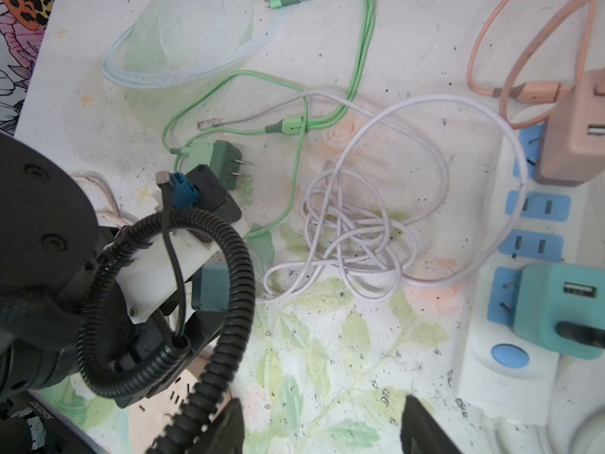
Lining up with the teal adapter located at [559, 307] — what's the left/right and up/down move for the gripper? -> In its own frame, the gripper should go toward the teal adapter located at [559, 307] by 11.4 centimeters right and 1.0 centimeters up.
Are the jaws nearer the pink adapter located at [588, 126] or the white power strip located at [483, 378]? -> Out of the pink adapter located at [588, 126] and the white power strip located at [483, 378], the TCP is closer to the white power strip.
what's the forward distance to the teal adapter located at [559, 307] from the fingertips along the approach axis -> Along where the gripper points, the separation between its tips and the teal adapter located at [559, 307] is 4.2 centimeters.
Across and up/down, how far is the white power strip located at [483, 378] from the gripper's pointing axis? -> The in-plane displacement from the gripper axis to the white power strip located at [483, 378] amounts to 10.5 centimeters right and 5.5 centimeters down.
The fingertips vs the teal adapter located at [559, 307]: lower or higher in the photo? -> In the photo, the fingertips appear lower than the teal adapter located at [559, 307].
